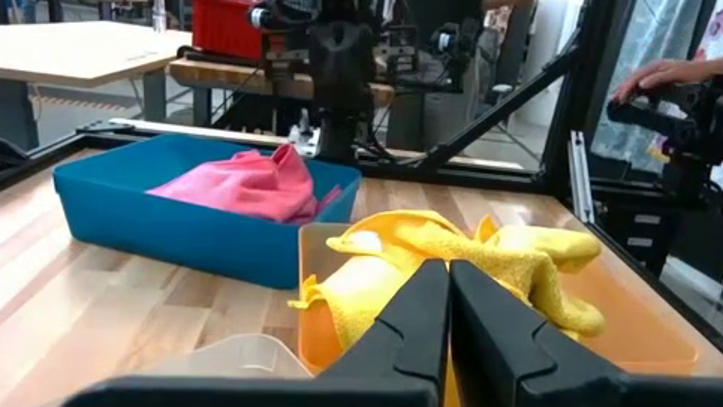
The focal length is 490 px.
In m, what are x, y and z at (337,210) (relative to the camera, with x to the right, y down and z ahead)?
(-0.024, 0.007, 0.513)

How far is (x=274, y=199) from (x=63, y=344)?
20.4 centimetres

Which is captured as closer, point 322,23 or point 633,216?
point 322,23

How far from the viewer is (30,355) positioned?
1.131 ft

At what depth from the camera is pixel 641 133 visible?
3.087 metres

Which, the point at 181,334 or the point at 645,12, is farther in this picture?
the point at 645,12

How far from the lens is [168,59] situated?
1859mm

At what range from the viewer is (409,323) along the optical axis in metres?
0.072

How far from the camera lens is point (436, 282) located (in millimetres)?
89

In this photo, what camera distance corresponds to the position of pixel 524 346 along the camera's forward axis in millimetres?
65

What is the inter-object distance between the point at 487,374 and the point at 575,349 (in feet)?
0.047

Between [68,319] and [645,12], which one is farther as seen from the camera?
[645,12]

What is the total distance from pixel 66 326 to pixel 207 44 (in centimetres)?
179.6

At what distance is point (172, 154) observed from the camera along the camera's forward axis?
24.54 inches

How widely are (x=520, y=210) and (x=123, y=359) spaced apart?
0.549 m

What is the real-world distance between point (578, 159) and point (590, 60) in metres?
0.154

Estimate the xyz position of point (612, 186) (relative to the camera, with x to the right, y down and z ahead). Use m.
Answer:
(0.432, -0.029, 0.793)

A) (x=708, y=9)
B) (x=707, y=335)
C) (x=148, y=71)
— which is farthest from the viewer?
(x=708, y=9)

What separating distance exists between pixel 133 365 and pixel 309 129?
0.598 meters

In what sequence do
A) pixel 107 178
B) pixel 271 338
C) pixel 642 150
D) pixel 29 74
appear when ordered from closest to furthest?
pixel 271 338
pixel 107 178
pixel 29 74
pixel 642 150

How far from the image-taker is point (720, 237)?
7.776ft

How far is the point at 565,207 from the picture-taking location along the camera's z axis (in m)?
0.738

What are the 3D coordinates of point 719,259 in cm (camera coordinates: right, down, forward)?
(188.2, 29.7, 236.8)
